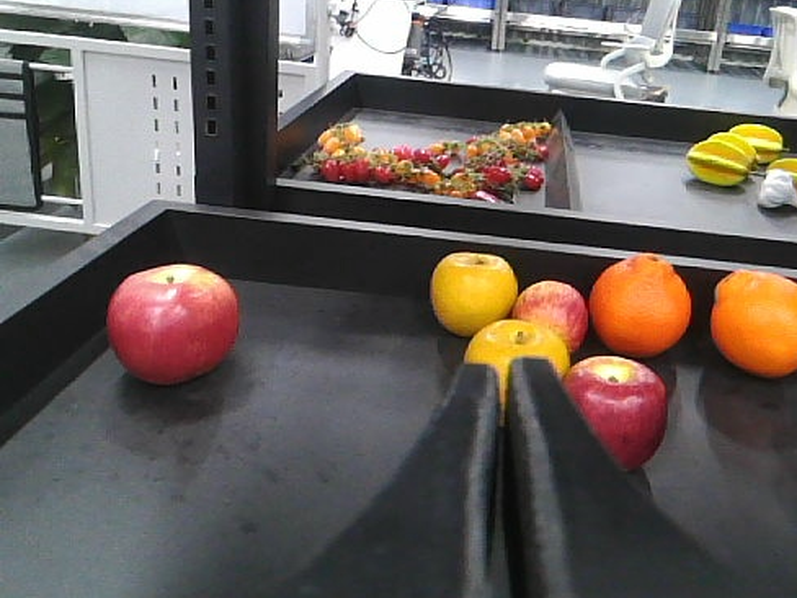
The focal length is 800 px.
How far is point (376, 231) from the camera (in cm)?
81.0
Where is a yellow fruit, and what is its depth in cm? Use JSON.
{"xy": [510, 342], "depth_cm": 62.1}
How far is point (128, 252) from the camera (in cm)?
73.0
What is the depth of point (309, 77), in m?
1.462
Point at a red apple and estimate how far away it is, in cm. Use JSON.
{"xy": [616, 409], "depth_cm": 56.8}
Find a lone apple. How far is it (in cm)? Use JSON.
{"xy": [172, 322], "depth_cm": 59.8}
